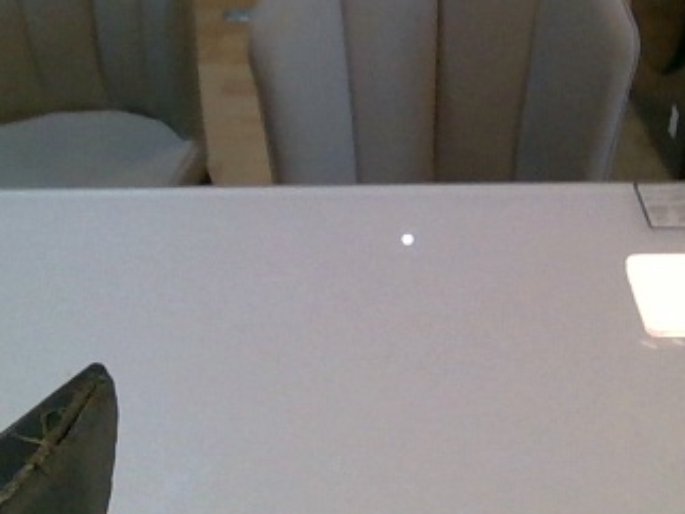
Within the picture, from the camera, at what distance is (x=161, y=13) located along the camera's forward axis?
1.312m

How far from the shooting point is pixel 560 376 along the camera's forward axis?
598mm

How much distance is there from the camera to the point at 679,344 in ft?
2.029

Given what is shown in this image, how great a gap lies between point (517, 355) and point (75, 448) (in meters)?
0.554

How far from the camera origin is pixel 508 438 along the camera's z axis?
1.817 feet

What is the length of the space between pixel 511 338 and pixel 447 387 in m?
0.072

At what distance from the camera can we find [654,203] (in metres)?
0.776

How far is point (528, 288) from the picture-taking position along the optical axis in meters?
0.681

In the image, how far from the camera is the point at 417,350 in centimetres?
63.0

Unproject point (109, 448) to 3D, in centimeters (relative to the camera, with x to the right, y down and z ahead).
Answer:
(-2.7, 2.2, 10.2)

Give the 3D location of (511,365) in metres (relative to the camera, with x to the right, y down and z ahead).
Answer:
(0.121, 0.078, 0.609)

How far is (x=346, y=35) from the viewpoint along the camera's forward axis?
1006 millimetres

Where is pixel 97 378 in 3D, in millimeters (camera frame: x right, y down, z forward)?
(-27, 14, 98)

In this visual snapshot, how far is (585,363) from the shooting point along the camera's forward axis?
0.607 m
